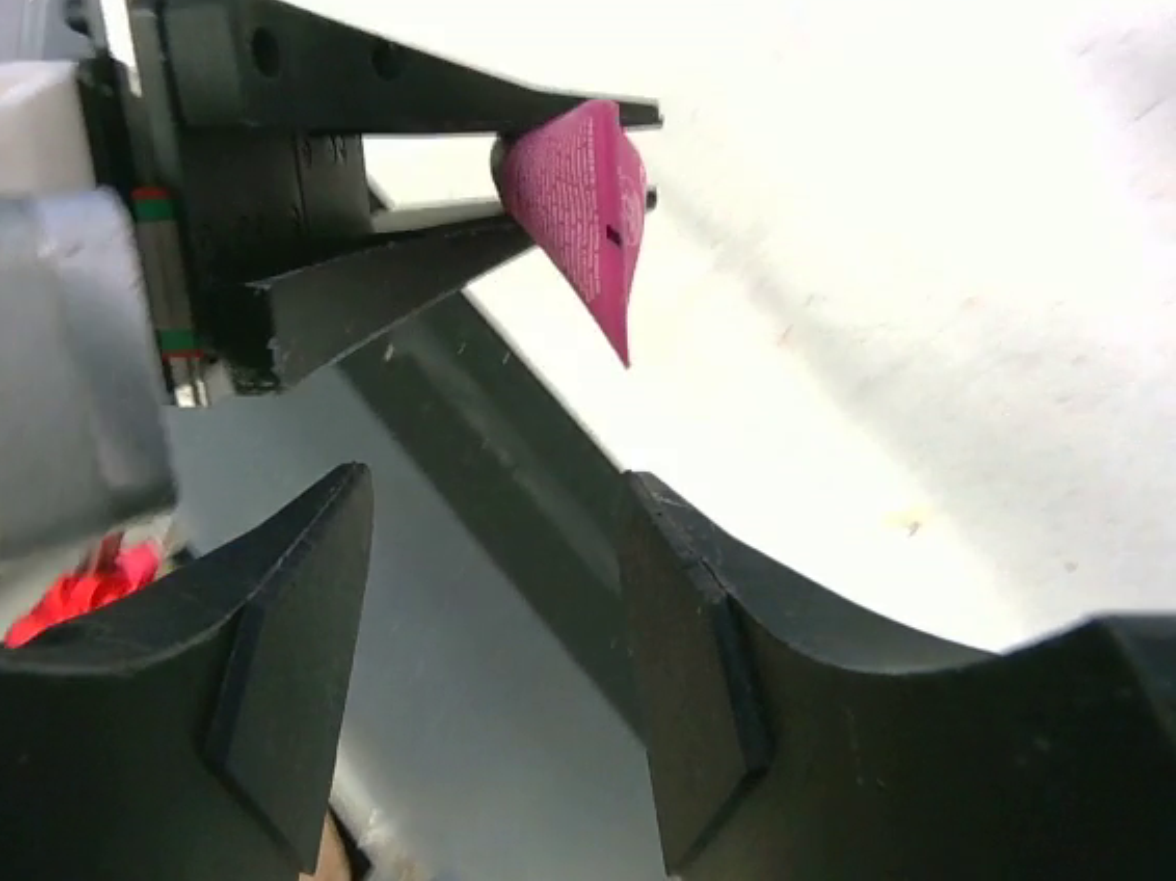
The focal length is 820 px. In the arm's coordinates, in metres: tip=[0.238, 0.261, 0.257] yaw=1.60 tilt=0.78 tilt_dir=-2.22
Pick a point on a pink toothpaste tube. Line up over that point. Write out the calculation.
Pink toothpaste tube: at (568, 179)
Going straight down, the gripper lands at: (879, 228)
Offset right in the picture ≈ -0.005 m
Offset up in the picture ≈ 0.050 m
Picture right, in the arm's axes = (cos(yaw), sin(yaw)) = (cos(1.60), sin(1.60)) = (-0.029, 1.000)
Picture up, in the arm's axes = (-sin(yaw), cos(yaw)) = (-1.000, -0.029)
Move = offset right × picture right + offset up × picture up = -0.005 × (-0.029, 1.000) + 0.050 × (-1.000, -0.029) = (-0.050, -0.006) m
Goal = tip + move = (0.238, 0.261) + (-0.050, -0.006) = (0.188, 0.255) m
Distance to move = √((-0.050)² + (-0.006)²) = 0.050 m
Already lined up (within 0.02 m)? 0.050 ≥ 0.02, so no
